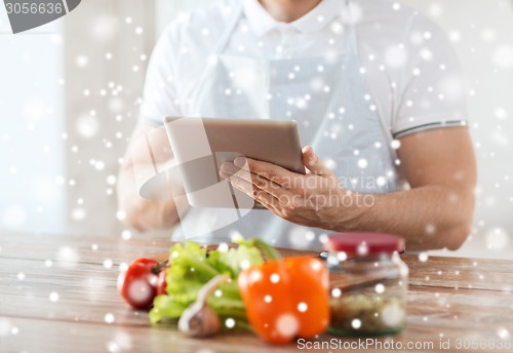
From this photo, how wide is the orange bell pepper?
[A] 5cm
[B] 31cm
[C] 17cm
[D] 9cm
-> D
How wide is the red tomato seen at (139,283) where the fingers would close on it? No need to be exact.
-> 6cm
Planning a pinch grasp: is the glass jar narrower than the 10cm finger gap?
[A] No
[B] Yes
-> B
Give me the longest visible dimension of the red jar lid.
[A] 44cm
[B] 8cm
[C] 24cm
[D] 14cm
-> B
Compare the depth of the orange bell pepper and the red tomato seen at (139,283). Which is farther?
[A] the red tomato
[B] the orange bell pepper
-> A
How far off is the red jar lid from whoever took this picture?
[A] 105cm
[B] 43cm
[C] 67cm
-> A
